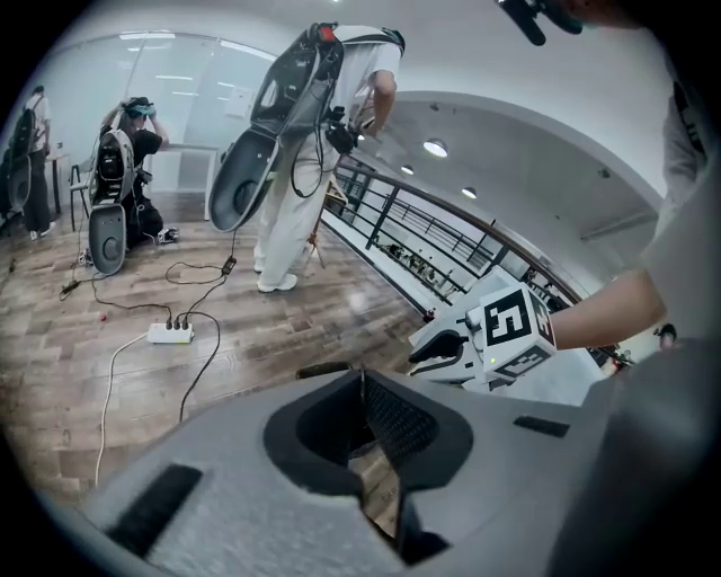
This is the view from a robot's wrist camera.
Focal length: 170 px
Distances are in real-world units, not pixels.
Question: The point at (320, 271) is how far from the point at (408, 325)?
Answer: 872 millimetres

Question: What's the 3D distance the point at (308, 212) to the point at (302, 254)?
Answer: 879 millimetres

Question: Quick sanity check: the point at (302, 254) more than 4000 millimetres out from the camera? Reply YES or NO.
Answer: NO

